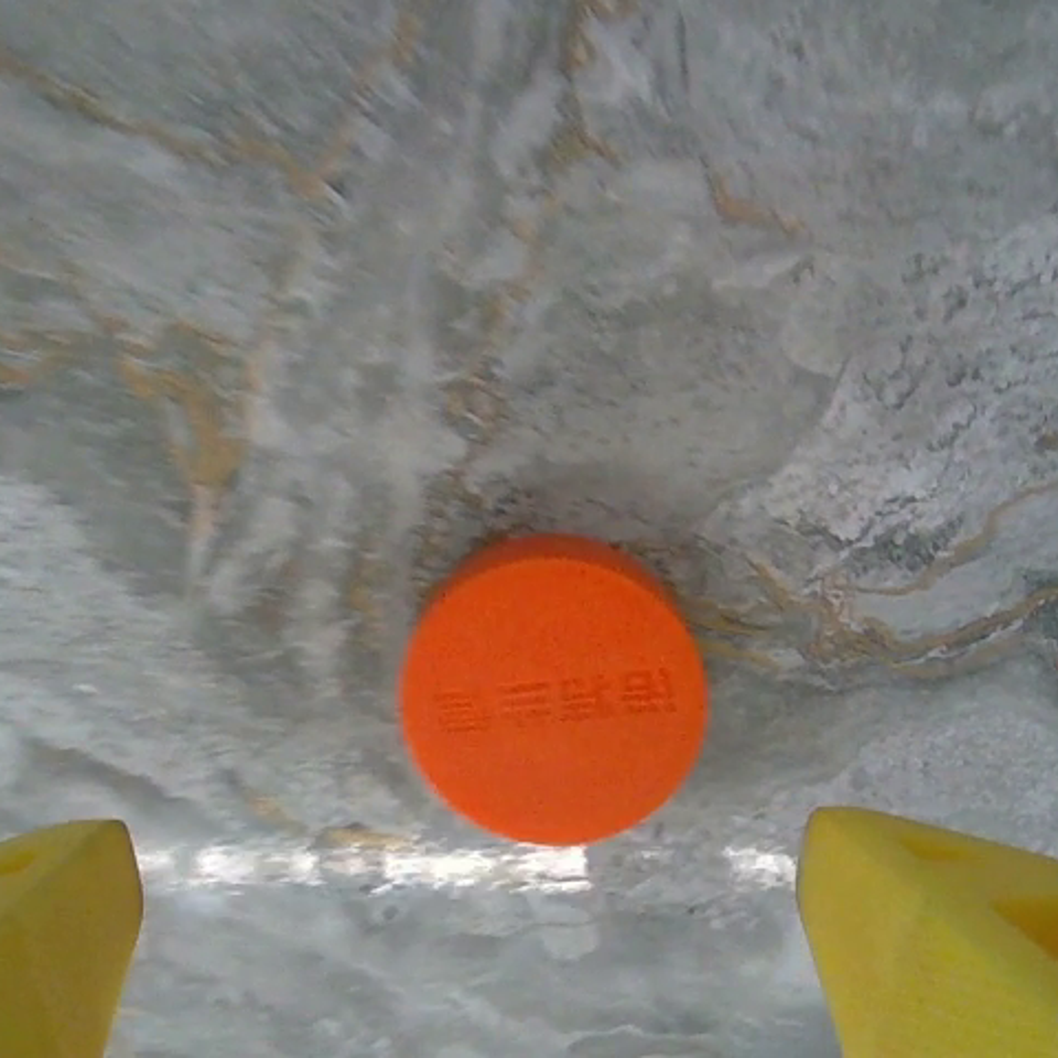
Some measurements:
Give me the width of the orange cap, please. Use inches. Reply in plain English.
The orange cap is approximately 2.0 inches in width.
